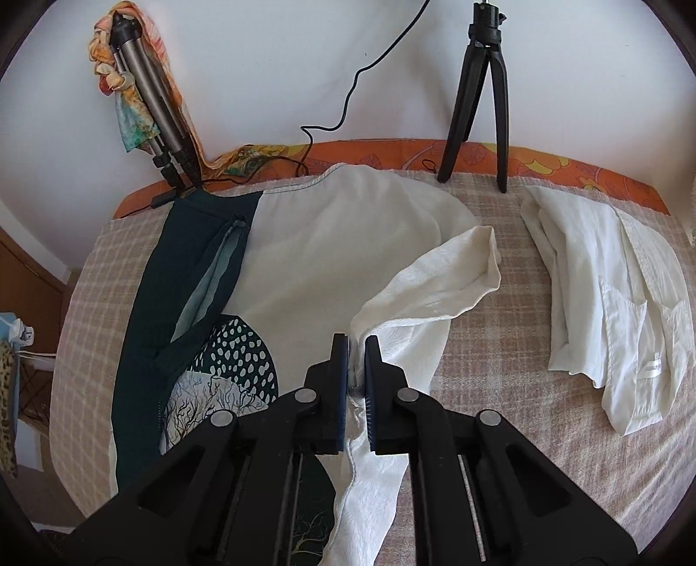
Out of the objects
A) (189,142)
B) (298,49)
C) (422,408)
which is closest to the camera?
(422,408)

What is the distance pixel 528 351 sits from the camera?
172 mm

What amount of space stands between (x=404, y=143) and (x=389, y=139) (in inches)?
0.97

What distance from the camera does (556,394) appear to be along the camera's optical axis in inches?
5.85

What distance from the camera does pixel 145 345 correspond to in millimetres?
218

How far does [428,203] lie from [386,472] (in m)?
0.23

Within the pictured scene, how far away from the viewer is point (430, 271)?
0.16 m

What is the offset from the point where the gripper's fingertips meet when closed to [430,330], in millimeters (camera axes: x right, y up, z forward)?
(47, 3, 24)

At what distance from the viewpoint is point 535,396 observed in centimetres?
15.3

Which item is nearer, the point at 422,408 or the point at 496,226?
the point at 422,408

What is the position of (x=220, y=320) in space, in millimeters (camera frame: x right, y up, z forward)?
(-118, -42, 222)

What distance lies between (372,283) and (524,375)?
0.484 ft

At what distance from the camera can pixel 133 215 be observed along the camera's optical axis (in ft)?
1.21

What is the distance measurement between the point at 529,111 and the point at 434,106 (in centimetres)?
13.8

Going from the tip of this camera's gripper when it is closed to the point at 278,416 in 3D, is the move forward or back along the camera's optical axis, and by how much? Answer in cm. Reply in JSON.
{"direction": "back", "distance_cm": 6.1}

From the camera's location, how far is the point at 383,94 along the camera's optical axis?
0.28m

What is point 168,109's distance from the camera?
24.6cm

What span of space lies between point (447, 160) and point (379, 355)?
0.768ft

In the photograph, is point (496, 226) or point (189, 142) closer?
point (496, 226)

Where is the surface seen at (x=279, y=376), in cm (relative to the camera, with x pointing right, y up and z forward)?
(-5.5, -7.9, 19.2)

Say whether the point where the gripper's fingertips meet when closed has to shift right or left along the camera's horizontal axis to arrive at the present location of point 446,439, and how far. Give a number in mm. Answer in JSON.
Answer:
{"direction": "right", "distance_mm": 24}

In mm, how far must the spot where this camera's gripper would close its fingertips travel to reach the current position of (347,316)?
79

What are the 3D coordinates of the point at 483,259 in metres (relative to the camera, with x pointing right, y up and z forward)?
(0.083, 0.010, 0.153)

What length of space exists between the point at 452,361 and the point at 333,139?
31.7cm

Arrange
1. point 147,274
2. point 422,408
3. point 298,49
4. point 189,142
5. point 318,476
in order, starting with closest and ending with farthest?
point 422,408, point 318,476, point 298,49, point 147,274, point 189,142

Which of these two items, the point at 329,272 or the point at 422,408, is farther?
the point at 329,272

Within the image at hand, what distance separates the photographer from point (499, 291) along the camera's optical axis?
0.661 ft
